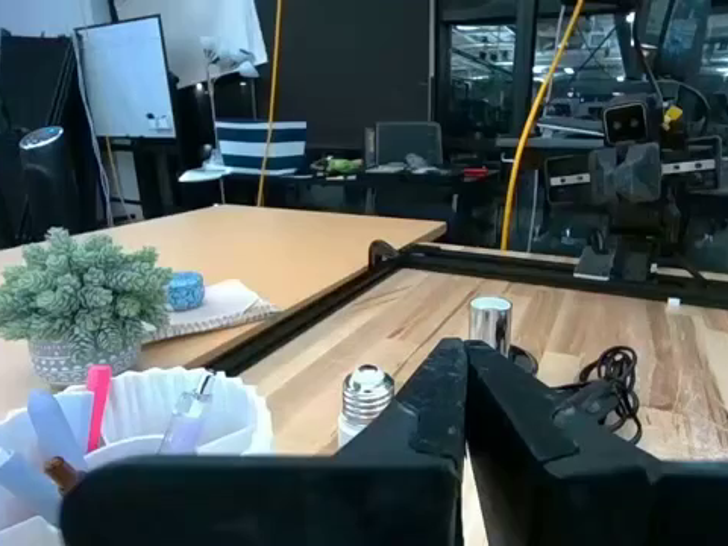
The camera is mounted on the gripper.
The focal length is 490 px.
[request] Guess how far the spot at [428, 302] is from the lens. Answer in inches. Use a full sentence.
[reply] The spot at [428, 302] is at a depth of 26.7 in.
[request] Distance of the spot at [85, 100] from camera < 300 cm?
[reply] No.
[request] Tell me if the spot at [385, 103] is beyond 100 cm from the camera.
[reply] Yes.
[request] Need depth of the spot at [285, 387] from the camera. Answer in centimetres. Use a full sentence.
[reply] In this image, the depth of the spot at [285, 387] is roughly 47.5 cm.
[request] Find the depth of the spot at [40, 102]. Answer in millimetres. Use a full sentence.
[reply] Along the camera's viewing axis, the spot at [40, 102] is 4098 mm out.
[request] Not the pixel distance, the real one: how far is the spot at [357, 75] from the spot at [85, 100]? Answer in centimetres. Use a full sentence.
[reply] Going straight from the spot at [357, 75] to the spot at [85, 100] covers 250.7 cm.
